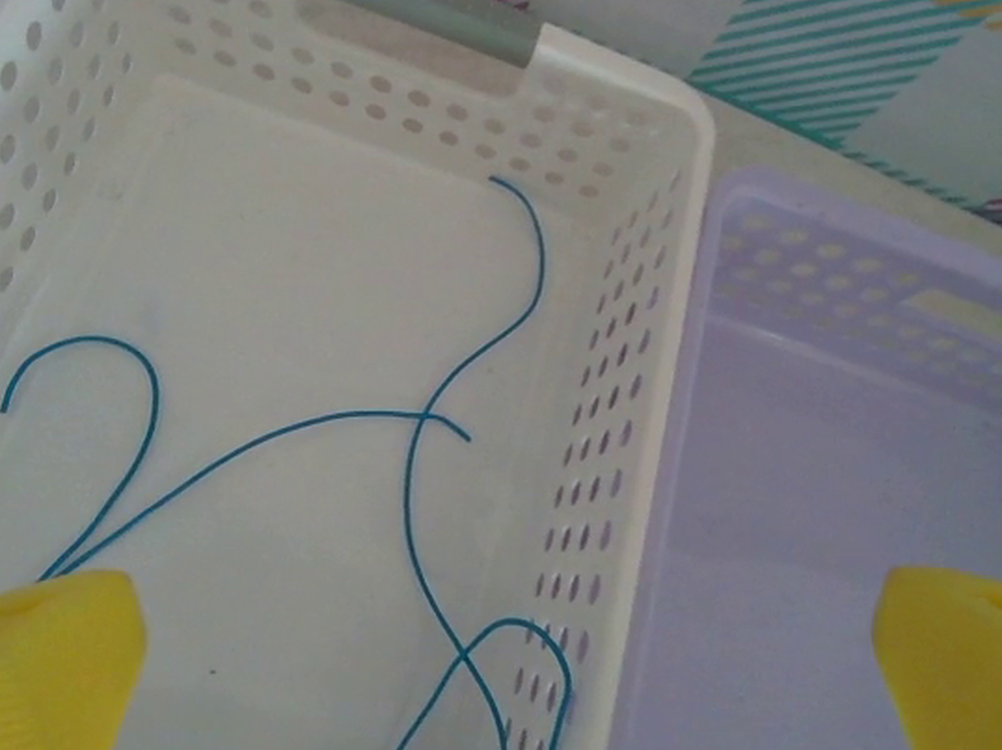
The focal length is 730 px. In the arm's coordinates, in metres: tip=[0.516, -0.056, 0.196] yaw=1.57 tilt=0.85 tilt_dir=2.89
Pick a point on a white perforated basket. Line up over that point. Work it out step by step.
White perforated basket: at (634, 311)
Where the gripper would land: (372, 610)
Gap right in the image ≈ 0.076 m
Gap up in the image ≈ 0.092 m
Image right, in the arm's axes = (cos(yaw), sin(yaw)) = (cos(1.57), sin(1.57)) = (0.001, 1.000)
Image up, in the arm's axes = (-sin(yaw), cos(yaw)) = (-1.000, 0.001)
Move = gap right · image right + gap up · image up = 0.076 · (0.001, 1.000) + 0.092 · (-1.000, 0.001) = (-0.092, 0.076) m
Target = tip + move = (0.516, -0.056) + (-0.092, 0.076) = (0.424, 0.020) m
Distance to move = √((-0.092)² + 0.076²) = 0.119 m
Lined up before the move (within 0.02 m)? 0.119 ≥ 0.02, so no
